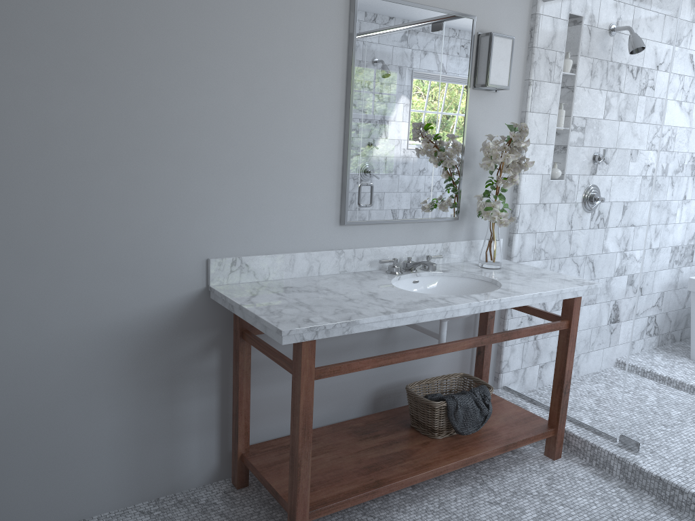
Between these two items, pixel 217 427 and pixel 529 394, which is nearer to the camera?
pixel 217 427

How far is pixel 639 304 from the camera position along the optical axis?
5.52 m

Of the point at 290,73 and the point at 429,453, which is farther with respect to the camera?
the point at 429,453

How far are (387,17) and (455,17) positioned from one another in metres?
0.40

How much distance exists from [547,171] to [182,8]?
4.56 metres

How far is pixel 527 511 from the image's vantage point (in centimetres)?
249

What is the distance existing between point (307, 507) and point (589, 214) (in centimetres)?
447

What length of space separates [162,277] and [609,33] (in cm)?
574

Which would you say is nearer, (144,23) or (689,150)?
(144,23)

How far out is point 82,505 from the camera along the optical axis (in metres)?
2.28

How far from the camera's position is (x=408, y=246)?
291 centimetres

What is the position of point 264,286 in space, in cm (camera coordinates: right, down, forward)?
(-33, 10, 242)

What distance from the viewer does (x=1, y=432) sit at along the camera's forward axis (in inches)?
81.8

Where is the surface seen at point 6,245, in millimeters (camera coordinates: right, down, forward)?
(-1121, -48, 1979)

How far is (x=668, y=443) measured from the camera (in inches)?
168

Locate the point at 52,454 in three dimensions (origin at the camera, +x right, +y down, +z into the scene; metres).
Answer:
(-1.07, 0.70, 2.19)

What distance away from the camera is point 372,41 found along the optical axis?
8.43 feet

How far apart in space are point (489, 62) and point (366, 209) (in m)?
0.94

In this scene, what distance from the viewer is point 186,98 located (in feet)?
7.25

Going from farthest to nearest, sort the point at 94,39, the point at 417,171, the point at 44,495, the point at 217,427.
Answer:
the point at 417,171
the point at 217,427
the point at 44,495
the point at 94,39

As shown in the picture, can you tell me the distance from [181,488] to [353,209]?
54.8 inches

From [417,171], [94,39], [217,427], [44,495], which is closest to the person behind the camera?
[94,39]

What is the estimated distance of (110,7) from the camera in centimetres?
201
